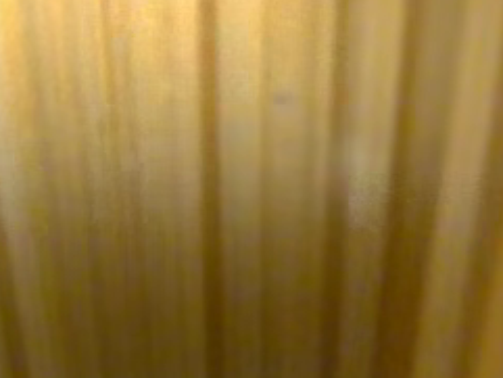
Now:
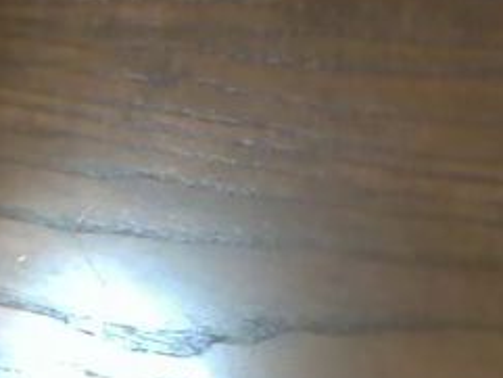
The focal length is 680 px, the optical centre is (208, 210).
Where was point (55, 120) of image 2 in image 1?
out of view
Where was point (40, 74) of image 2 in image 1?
out of view
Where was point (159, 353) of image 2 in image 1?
out of view
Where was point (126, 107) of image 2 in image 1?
out of view
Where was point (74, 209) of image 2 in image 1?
out of view
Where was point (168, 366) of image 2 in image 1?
out of view
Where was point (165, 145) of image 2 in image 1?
out of view
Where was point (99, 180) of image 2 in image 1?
out of view
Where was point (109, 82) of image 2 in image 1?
out of view
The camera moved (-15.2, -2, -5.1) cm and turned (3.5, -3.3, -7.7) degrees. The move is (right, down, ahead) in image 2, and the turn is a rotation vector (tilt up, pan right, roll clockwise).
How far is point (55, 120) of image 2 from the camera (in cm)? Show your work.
Match in image 1: out of view, so can't triangulate
Depth by eye ≈ 20.8 cm
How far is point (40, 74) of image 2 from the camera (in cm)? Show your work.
Match in image 1: out of view, so can't triangulate
Depth by eye ≈ 20.6 cm
